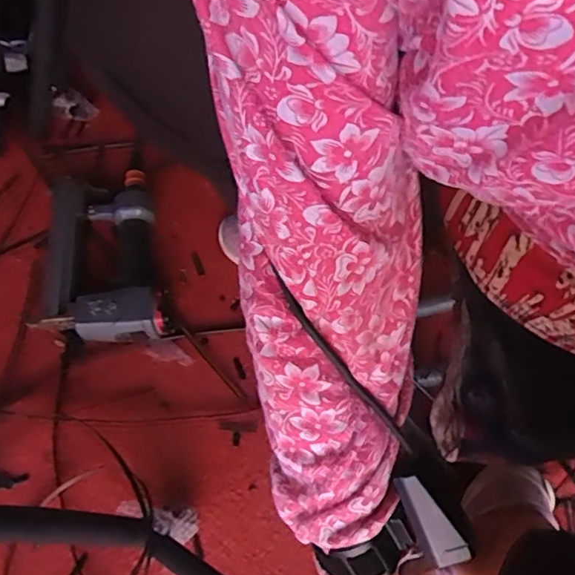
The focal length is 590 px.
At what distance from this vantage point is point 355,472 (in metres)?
0.348

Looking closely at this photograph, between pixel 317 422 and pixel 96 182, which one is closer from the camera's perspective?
pixel 317 422

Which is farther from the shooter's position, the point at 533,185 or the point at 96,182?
the point at 96,182

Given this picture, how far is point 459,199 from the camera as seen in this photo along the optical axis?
0.361m

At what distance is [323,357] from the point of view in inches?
12.97

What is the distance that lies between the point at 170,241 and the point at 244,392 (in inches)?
8.71

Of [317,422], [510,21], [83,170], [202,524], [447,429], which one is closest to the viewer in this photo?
[510,21]

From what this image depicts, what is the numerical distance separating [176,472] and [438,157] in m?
0.530

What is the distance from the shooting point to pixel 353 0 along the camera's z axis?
0.656ft

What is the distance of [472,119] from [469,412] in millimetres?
283

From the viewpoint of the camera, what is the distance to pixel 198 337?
29.18 inches

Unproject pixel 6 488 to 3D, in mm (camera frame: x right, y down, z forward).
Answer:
(-315, 226, 663)

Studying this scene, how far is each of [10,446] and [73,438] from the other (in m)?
0.067

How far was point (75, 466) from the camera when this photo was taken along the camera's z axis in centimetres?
66.7

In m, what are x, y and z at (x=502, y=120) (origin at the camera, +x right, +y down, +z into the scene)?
(0.077, -0.060, 0.209)

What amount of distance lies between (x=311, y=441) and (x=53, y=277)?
53.1 cm

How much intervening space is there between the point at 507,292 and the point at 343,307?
0.119 metres

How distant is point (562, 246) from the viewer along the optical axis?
0.310 metres

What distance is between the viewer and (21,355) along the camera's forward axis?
0.729 metres

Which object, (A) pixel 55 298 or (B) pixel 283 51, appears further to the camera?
(A) pixel 55 298

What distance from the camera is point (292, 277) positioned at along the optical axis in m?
0.299

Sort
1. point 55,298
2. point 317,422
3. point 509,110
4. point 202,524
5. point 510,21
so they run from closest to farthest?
1. point 510,21
2. point 509,110
3. point 317,422
4. point 202,524
5. point 55,298

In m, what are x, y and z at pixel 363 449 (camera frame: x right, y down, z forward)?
(0.045, 0.095, 0.346)
